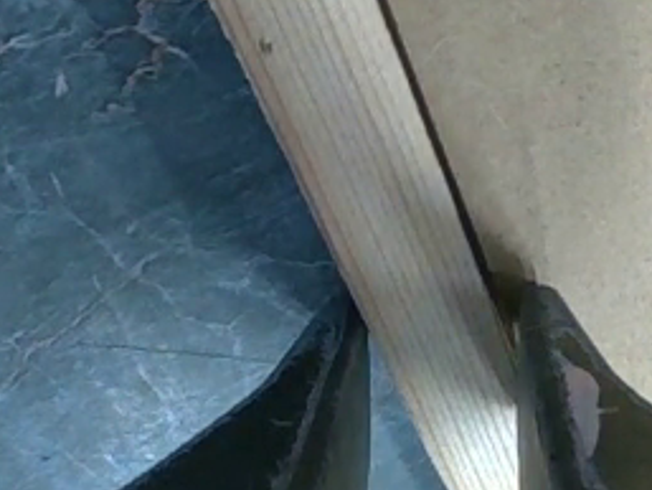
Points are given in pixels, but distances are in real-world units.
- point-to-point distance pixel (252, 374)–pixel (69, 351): 25 mm
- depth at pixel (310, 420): 98 mm
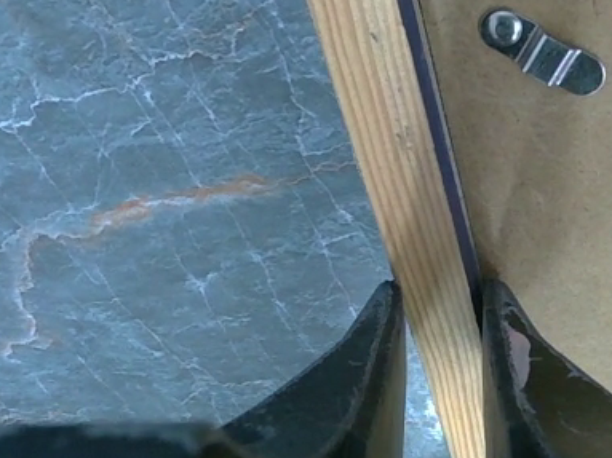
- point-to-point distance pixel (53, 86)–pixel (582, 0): 114 mm
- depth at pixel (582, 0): 110 mm
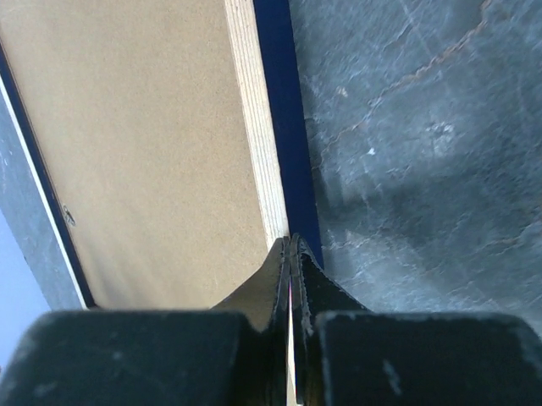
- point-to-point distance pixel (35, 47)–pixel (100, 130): 100 mm
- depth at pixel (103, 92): 247 mm
